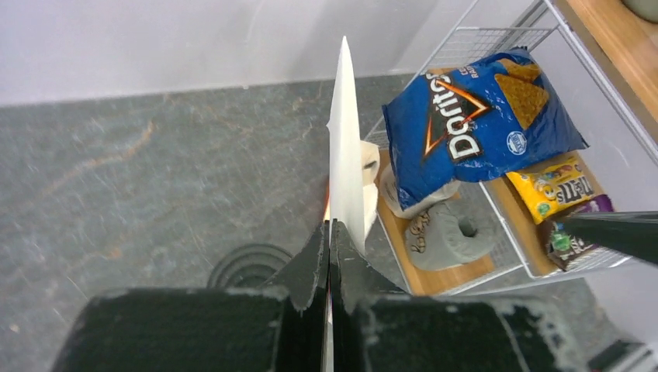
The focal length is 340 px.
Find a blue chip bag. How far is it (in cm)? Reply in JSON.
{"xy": [478, 122], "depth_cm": 40.4}
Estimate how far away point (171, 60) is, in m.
0.543
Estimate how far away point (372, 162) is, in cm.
53.4
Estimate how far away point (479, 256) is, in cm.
50.9
